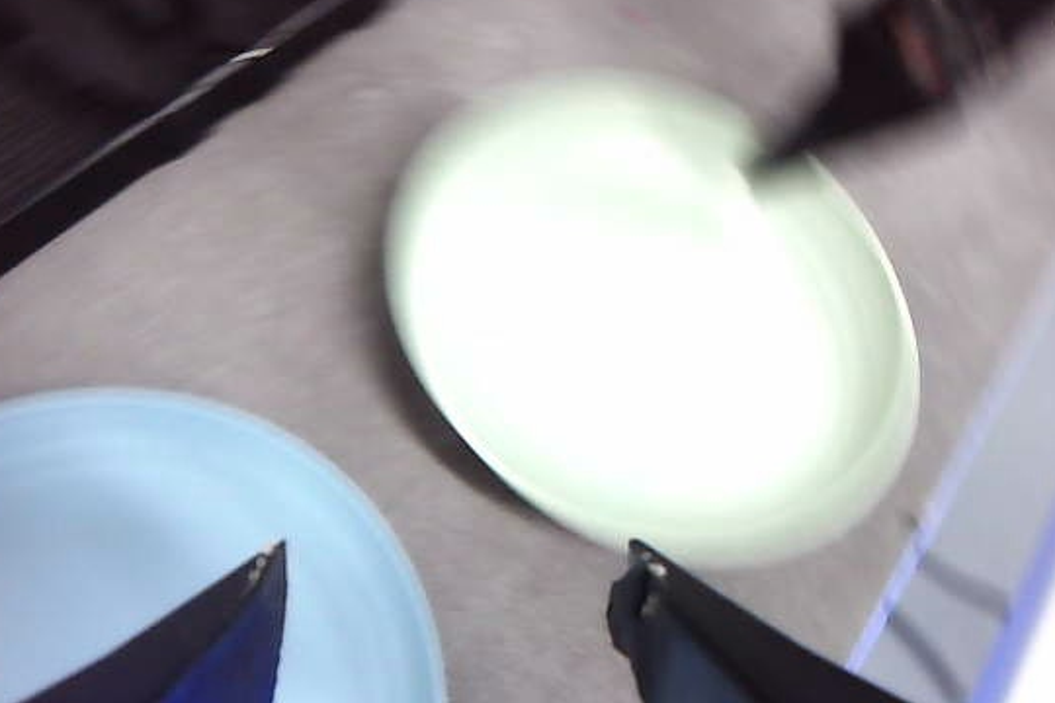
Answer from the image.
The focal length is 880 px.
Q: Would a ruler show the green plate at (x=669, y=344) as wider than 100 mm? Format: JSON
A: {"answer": true}
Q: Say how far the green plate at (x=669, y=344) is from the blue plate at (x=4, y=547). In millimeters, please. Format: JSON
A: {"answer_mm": 253}
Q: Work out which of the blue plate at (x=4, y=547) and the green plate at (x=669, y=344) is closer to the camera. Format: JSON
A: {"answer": "blue plate"}
